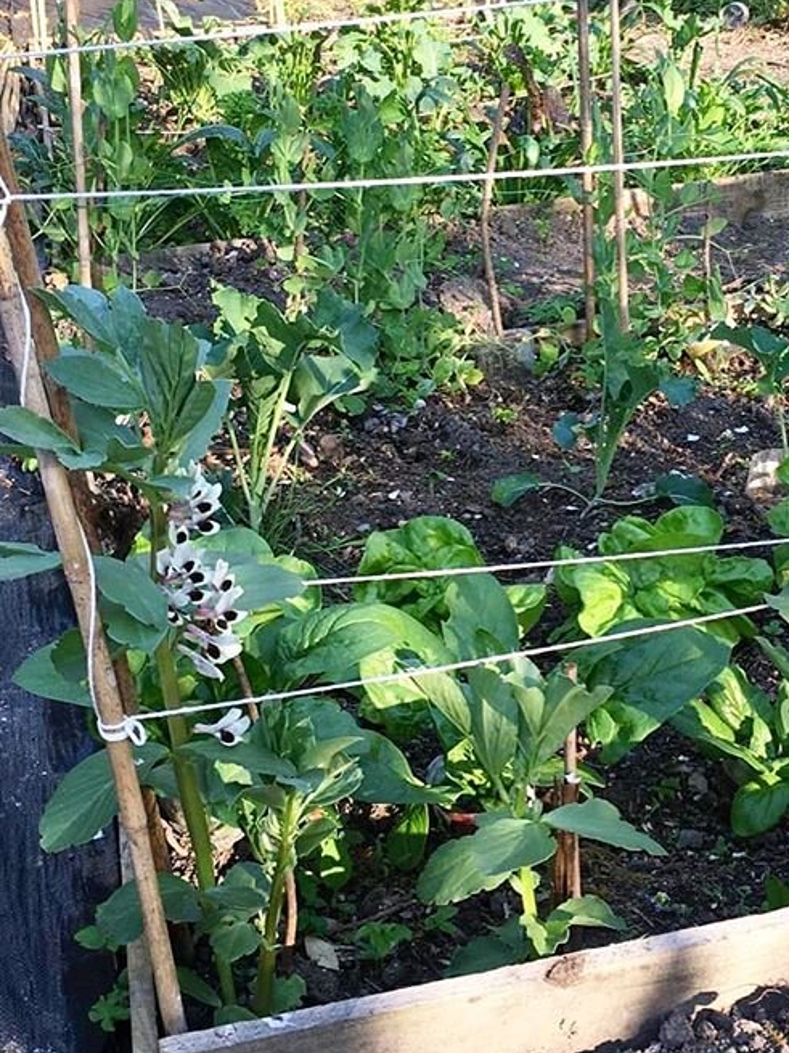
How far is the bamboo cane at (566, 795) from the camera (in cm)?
181.1
